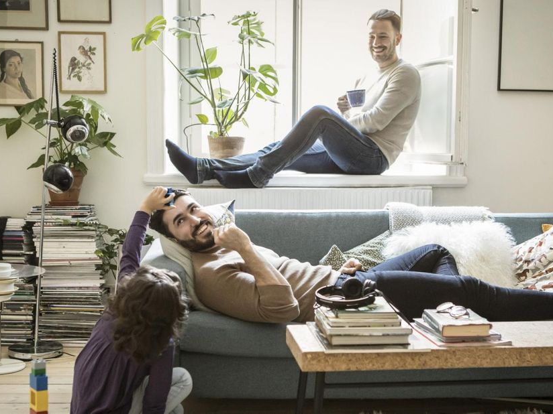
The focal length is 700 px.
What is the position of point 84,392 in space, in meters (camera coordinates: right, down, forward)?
(-0.55, 0.53, 2.02)

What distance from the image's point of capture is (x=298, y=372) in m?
2.58

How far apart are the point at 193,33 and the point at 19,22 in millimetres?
938

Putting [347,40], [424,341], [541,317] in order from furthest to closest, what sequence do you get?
1. [347,40]
2. [541,317]
3. [424,341]

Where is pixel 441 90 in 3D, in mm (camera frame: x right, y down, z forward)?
(924, -657, 3924)

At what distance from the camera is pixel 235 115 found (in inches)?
158

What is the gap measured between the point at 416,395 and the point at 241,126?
2231 mm

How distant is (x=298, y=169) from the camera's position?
401 cm

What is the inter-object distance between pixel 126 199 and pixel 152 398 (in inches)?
82.1

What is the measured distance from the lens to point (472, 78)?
157 inches

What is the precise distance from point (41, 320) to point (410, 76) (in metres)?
2.31

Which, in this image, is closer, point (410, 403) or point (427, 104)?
point (410, 403)

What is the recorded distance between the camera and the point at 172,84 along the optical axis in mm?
4075

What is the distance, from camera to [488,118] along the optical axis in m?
4.03

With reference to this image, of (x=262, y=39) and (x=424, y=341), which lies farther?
(x=262, y=39)

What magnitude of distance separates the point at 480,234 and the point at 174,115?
1.96m

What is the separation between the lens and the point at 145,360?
192 cm

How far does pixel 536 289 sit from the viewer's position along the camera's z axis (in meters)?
2.85

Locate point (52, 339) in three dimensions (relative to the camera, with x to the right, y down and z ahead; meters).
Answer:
(-1.15, 0.68, 3.63)

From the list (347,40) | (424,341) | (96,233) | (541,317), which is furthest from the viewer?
(347,40)

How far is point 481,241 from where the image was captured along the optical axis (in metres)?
3.02

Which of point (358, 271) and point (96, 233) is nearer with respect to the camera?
point (358, 271)

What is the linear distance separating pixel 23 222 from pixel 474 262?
7.33ft
